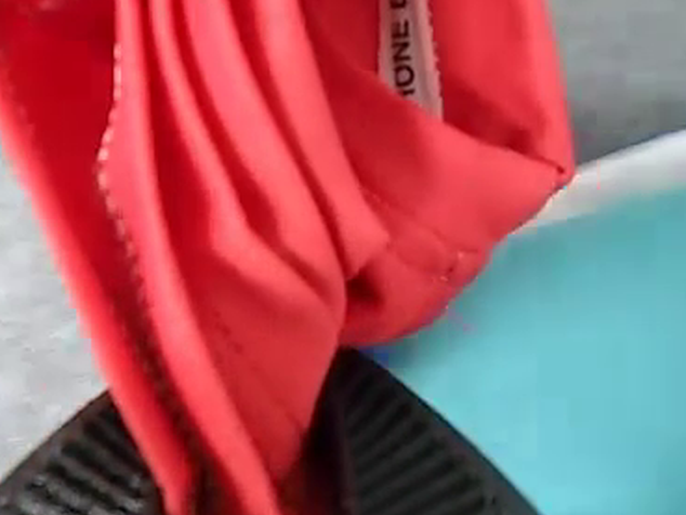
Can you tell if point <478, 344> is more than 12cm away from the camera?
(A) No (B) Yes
B
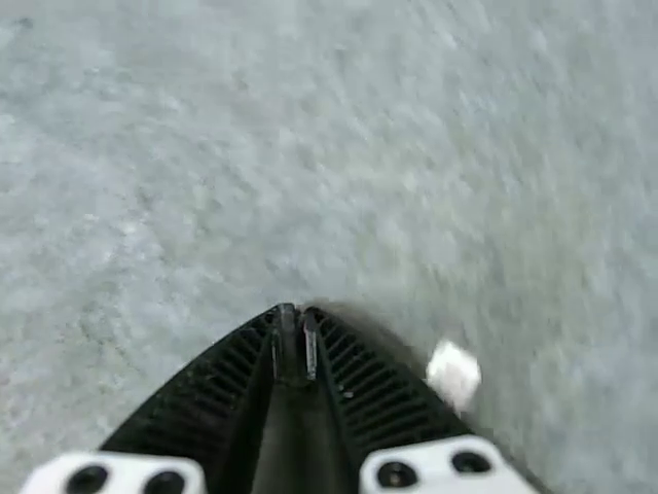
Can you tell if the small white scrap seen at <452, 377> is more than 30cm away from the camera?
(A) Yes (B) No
B
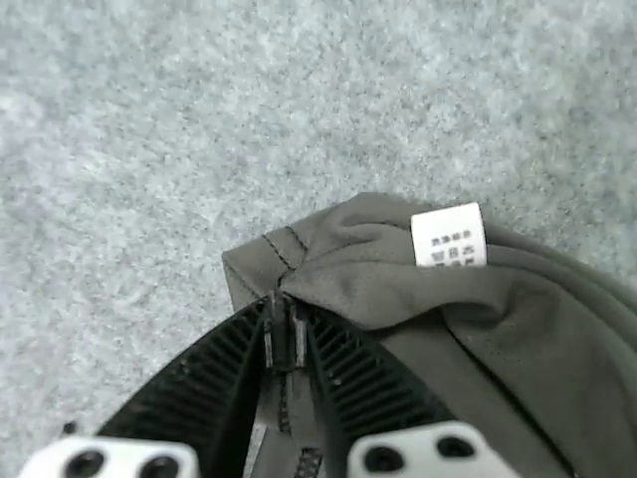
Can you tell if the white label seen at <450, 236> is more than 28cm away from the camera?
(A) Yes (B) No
B
